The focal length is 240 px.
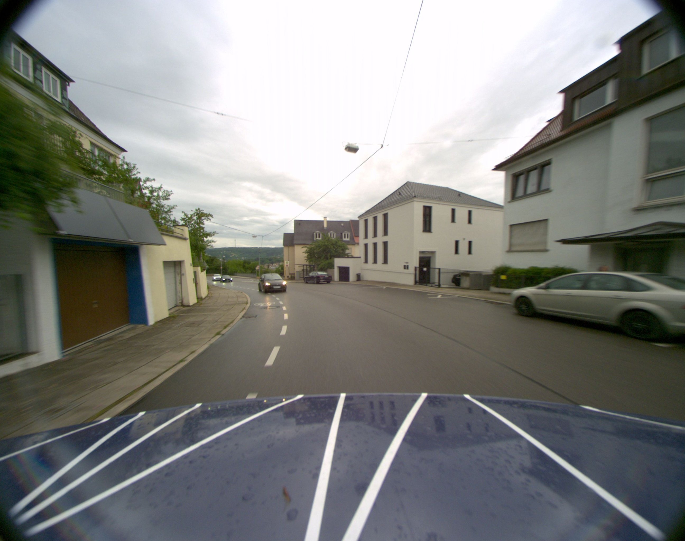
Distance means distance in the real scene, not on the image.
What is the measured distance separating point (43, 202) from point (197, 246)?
48.5 feet

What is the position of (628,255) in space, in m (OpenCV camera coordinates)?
(10.29, -0.63, 8.71)

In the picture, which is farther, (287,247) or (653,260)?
(287,247)

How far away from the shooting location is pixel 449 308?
9.86m

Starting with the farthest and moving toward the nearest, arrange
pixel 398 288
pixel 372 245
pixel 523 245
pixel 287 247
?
pixel 287 247 → pixel 372 245 → pixel 398 288 → pixel 523 245

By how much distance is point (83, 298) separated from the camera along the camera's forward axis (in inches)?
215

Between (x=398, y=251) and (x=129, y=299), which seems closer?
(x=129, y=299)

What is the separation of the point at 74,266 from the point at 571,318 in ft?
39.5

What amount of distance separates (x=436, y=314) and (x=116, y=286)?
9806mm

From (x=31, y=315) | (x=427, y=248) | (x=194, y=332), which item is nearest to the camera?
(x=31, y=315)

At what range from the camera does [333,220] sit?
50205 mm

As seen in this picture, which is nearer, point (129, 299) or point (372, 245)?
point (129, 299)

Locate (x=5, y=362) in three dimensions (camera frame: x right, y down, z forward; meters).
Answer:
(-5.57, 1.47, 3.97)

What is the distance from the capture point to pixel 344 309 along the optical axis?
975cm

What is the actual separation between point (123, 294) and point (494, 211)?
93.8 feet

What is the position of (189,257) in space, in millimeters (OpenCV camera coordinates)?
(-7383, -753, 11506)

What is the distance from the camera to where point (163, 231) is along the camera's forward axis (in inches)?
426

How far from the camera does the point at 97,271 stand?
231 inches

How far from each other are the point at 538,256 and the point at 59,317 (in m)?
18.0

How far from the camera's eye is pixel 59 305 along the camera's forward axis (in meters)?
4.86

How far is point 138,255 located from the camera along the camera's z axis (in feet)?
23.0

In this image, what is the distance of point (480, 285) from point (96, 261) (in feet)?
69.5

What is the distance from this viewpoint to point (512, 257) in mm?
14386
